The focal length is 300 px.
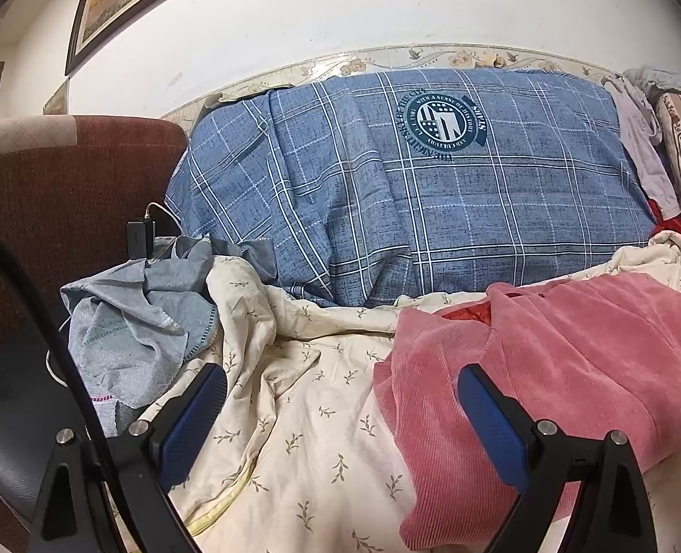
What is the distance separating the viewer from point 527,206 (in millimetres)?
405

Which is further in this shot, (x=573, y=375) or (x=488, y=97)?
(x=488, y=97)

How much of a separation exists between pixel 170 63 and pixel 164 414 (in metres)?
1.12

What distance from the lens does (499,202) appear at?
41.7 centimetres

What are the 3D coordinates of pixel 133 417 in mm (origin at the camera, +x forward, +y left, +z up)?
(172, 167, -112)

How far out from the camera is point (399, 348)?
25.0cm

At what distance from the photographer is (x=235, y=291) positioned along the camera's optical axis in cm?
32.3

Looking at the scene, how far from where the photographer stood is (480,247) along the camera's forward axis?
40.8cm

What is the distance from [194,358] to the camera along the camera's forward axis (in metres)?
0.26

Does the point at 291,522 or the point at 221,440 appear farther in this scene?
the point at 221,440

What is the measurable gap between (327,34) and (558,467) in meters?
0.94

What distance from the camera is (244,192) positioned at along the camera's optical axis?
0.48m

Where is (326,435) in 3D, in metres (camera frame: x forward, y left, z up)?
(0.233, 0.013, -0.141)

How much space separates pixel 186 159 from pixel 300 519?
0.62m

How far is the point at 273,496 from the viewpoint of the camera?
0.17 m

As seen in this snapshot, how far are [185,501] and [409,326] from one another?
0.27m

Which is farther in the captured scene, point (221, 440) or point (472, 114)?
point (472, 114)
